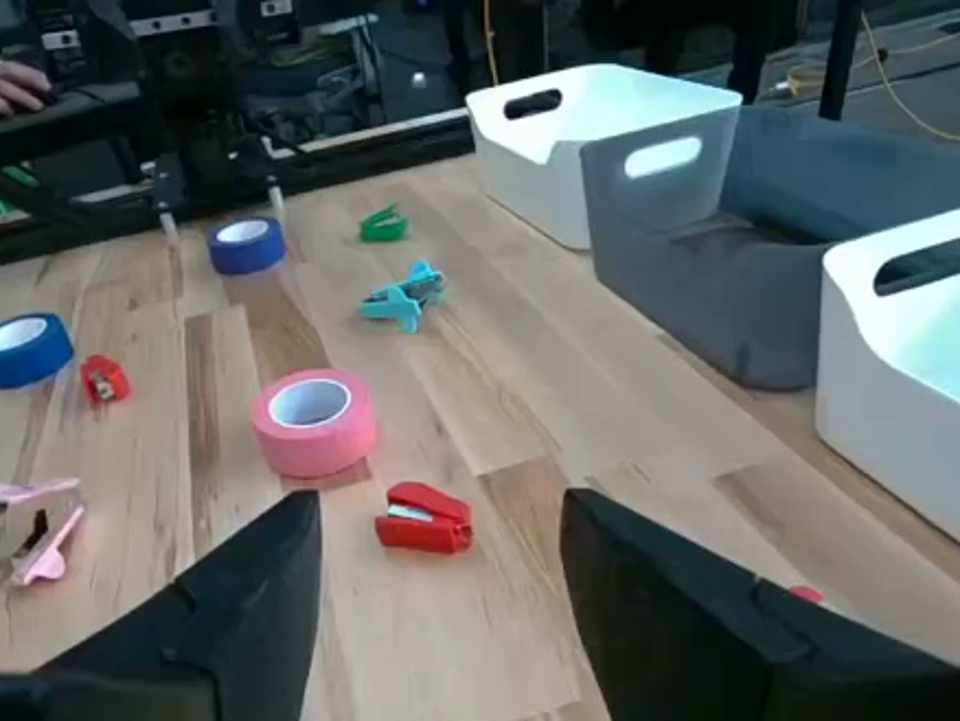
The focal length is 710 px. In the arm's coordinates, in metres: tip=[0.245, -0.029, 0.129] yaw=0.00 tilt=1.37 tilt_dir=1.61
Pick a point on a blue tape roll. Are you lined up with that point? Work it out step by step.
Blue tape roll: at (23, 349)
Going straight down, the gripper lands: below the picture
Error right in the picture ≈ -0.273 m
Error up in the picture ≈ 0.326 m
Picture right, in the arm's axes = (cos(yaw), sin(yaw)) = (cos(0.00), sin(0.00)) = (1.000, 0.000)
Picture up, in the arm's axes = (-sin(yaw), cos(yaw)) = (0.000, 1.000)
Move = error right × picture right + error up × picture up = -0.273 × (1.000, 0.000) + 0.326 × (0.000, 1.000) = (-0.273, 0.326) m
New position = tip + move = (0.245, -0.029) + (-0.273, 0.326) = (-0.028, 0.297) m
Length of the move = √((-0.273)² + 0.326²) = 0.425 m
Lined up (within 0.02 m)? 0.425 ≥ 0.02, so no
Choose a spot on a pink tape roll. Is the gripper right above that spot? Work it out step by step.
Pink tape roll: at (314, 417)
Going straight down, the gripper lands: below the picture
Error right in the picture ≈ -0.069 m
Error up in the picture ≈ 0.222 m
Picture right, in the arm's axes = (cos(yaw), sin(yaw)) = (cos(0.00), sin(0.00)) = (1.000, 0.000)
Picture up, in the arm's axes = (-sin(yaw), cos(yaw)) = (0.000, 1.000)
Move = error right × picture right + error up × picture up = -0.069 × (1.000, 0.000) + 0.222 × (0.000, 1.000) = (-0.069, 0.222) m
New position = tip + move = (0.245, -0.029) + (-0.069, 0.222) = (0.176, 0.193) m
Length of the move = √((-0.069)² + 0.222²) = 0.232 m
Lined up (within 0.02 m)? 0.232 ≥ 0.02, so no
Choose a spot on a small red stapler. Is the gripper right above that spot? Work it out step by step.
Small red stapler: at (426, 524)
Going straight down, the gripper lands: below the picture
Error right in the picture ≈ -0.015 m
Error up in the picture ≈ 0.134 m
Picture right, in the arm's axes = (cos(yaw), sin(yaw)) = (cos(0.00), sin(0.00)) = (1.000, 0.000)
Picture up, in the arm's axes = (-sin(yaw), cos(yaw)) = (0.000, 1.000)
Move = error right × picture right + error up × picture up = -0.015 × (1.000, 0.000) + 0.134 × (0.000, 1.000) = (-0.015, 0.134) m
New position = tip + move = (0.245, -0.029) + (-0.015, 0.134) = (0.230, 0.105) m
Length of the move = √((-0.015)² + 0.134²) = 0.135 m
Lined up (within 0.02 m)? 0.135 ≥ 0.02, so no
